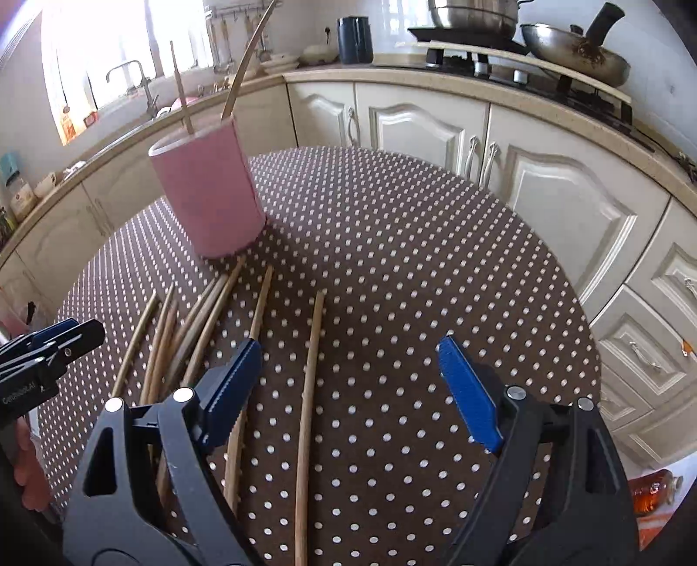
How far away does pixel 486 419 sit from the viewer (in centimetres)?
6.4

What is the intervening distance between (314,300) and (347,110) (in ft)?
2.477

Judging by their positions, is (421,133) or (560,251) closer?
(560,251)

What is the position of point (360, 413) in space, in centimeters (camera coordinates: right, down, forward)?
(0.5, 7.7, 12.7)

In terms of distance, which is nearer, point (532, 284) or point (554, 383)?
point (554, 383)

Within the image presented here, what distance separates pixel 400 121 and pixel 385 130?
0.065 metres

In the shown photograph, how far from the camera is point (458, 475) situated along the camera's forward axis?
0.096m

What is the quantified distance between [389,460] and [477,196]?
0.253 metres

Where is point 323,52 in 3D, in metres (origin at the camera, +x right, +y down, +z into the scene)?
(-0.156, -1.198, 1.135)

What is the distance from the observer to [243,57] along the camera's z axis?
166mm

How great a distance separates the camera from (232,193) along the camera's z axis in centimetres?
19.9

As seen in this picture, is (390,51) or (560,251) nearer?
(560,251)

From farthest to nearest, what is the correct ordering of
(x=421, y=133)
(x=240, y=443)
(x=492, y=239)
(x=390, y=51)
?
(x=390, y=51) → (x=421, y=133) → (x=492, y=239) → (x=240, y=443)

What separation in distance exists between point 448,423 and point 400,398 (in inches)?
1.19

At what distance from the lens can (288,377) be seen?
144 millimetres

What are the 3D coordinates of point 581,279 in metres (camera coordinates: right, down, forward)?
(0.507, 0.026, 0.429)

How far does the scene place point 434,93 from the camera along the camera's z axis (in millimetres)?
491

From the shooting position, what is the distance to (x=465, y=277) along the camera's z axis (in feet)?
0.599

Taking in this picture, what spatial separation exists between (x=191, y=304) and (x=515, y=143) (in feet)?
1.911

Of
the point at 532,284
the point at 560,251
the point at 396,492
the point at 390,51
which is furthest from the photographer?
the point at 390,51

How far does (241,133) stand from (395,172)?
0.852 m

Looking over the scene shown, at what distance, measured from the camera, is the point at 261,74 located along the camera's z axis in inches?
42.07

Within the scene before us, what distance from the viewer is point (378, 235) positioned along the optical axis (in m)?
0.223
